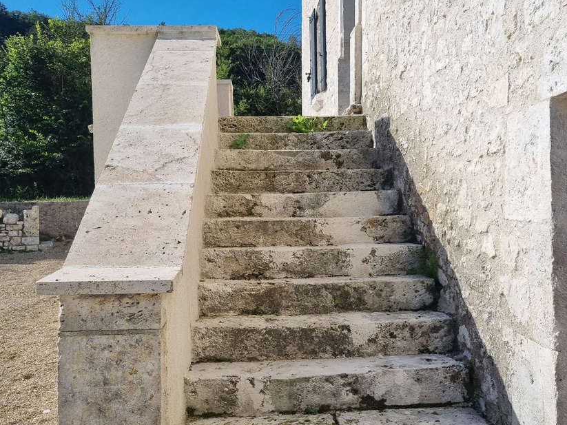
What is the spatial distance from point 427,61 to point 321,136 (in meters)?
1.21

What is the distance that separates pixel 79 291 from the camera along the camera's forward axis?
1364 mm

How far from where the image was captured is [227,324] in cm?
210

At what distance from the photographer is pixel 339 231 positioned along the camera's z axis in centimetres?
272

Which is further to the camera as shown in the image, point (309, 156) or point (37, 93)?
point (37, 93)

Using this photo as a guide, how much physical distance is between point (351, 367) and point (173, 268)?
974mm

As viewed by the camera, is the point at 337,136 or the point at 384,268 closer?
the point at 384,268

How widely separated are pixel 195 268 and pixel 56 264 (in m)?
7.10

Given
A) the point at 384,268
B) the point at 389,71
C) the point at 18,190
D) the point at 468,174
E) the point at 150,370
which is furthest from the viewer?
the point at 18,190

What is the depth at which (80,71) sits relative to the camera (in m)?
13.9

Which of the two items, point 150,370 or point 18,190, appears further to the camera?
point 18,190

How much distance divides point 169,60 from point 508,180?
2215 mm

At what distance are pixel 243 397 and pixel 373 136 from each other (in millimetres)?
2399

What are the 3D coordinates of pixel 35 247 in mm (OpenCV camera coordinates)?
(-5471, 773, 9354)

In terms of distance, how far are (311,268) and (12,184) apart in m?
13.3

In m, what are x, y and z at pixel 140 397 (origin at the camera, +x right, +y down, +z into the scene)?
(-0.47, 0.61, 1.41)

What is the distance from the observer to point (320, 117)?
12.7 ft

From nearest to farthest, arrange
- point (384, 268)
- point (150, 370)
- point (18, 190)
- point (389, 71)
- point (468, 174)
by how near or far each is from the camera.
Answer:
point (150, 370) < point (468, 174) < point (384, 268) < point (389, 71) < point (18, 190)

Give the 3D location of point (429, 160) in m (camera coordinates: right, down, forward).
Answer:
(0.83, -0.30, 2.49)

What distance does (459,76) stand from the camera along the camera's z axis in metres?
2.10

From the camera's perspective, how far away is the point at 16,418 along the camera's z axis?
2681 mm

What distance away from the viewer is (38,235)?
956 cm

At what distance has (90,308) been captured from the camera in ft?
4.59
